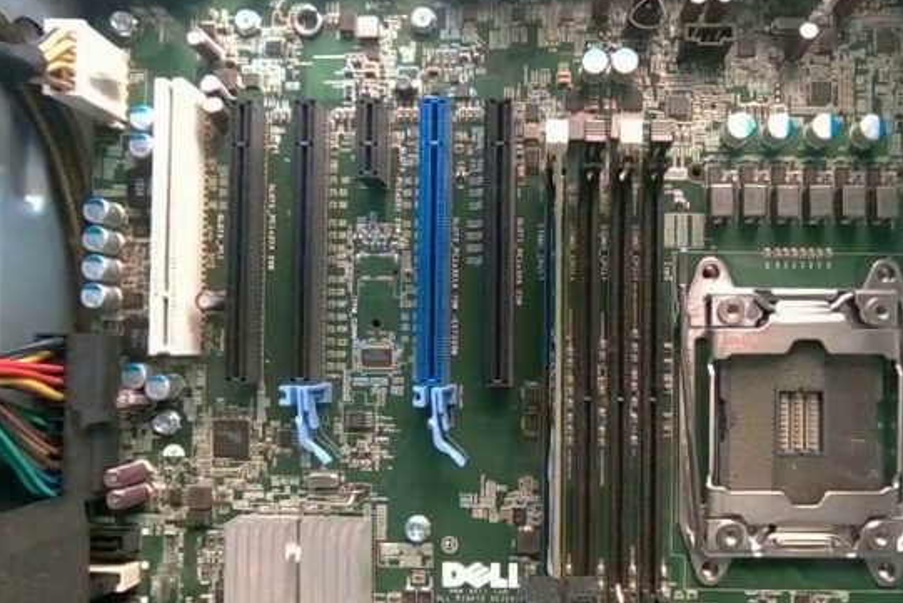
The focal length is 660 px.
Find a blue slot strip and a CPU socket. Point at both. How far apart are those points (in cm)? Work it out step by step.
Blue slot strip: pixel (433, 390), depth: about 20.0 cm
CPU socket: pixel (795, 468), depth: about 20.8 cm
Difference across the image: about 11.7 cm
Depth difference = 20.8 - 20.0 = 0.8 cm
Total distance = sqrt(difference across the image^2 + depth difference^2) = sqrt(11.7^2 + 0.8^2) = 11.7 cm
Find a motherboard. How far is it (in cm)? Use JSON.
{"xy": [588, 269], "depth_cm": 21.2}
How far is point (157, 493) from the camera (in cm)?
21.5
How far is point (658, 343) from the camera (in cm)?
21.0
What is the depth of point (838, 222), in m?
0.21
